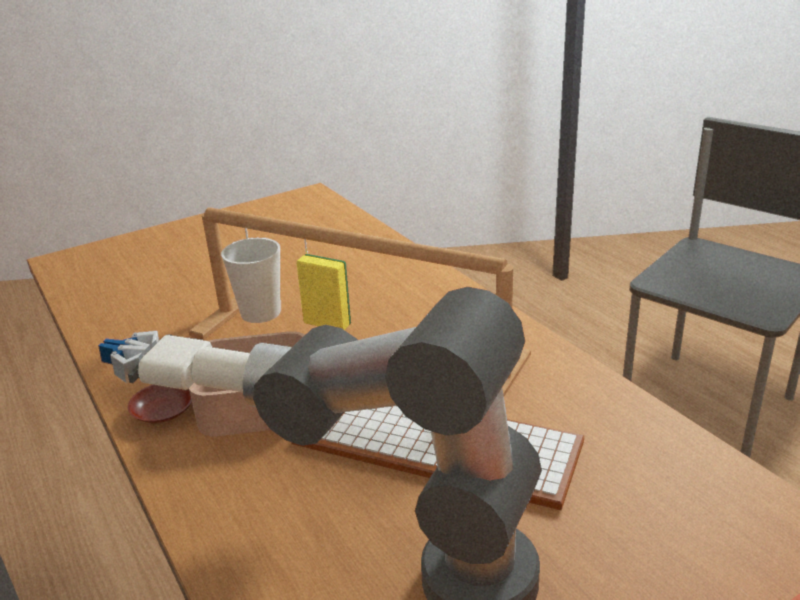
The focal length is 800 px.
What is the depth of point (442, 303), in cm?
72.3
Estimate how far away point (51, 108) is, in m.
3.191
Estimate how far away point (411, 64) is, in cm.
320.5
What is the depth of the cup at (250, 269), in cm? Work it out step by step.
Physical span ≈ 13.2 cm
Endpoints: (250, 238), (250, 322)
Apparent span = 322 - 238 = 84 px
Distance from the camera = focal length * physical span / apparent span = 800 * 13.2 / 84 = 125.7 cm
